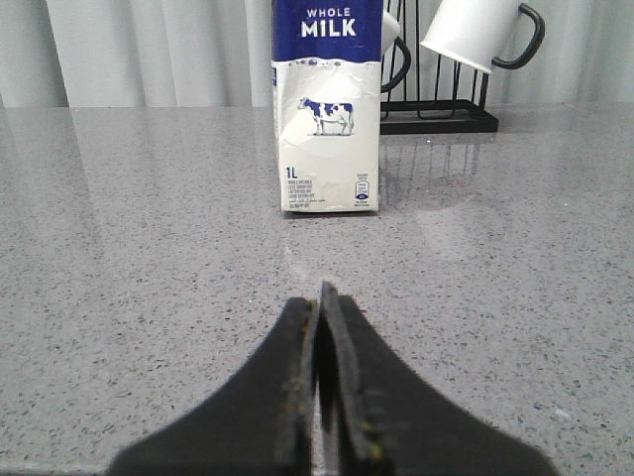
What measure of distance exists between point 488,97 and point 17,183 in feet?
2.060

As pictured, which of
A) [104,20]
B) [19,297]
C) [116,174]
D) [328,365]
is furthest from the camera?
[104,20]

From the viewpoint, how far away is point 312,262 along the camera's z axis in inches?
12.23

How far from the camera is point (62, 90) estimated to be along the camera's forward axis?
2.513 ft

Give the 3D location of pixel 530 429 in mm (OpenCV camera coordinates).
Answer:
(82, 83, 189)

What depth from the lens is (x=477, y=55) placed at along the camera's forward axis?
523mm

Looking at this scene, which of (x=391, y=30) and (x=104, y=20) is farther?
(x=104, y=20)

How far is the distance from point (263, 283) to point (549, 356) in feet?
0.510

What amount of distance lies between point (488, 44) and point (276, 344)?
1.684 ft

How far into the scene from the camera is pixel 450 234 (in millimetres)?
343

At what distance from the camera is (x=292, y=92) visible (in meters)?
0.333

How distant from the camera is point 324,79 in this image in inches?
13.00

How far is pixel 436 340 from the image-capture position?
238 mm

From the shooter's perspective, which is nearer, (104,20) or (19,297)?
(19,297)

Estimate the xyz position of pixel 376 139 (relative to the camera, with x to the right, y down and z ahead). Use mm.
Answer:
(42, -55, 346)

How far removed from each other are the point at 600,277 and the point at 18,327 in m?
0.325

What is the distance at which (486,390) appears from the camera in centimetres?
20.8

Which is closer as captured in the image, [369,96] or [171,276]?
[171,276]

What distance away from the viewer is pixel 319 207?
1.199ft

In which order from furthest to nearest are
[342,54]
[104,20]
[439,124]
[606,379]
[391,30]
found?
[104,20], [439,124], [391,30], [342,54], [606,379]

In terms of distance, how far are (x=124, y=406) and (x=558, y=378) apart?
0.186 metres

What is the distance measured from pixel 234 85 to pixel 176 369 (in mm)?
596

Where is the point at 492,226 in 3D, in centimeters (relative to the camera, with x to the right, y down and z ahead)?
(12.7, 0.8, 35.3)
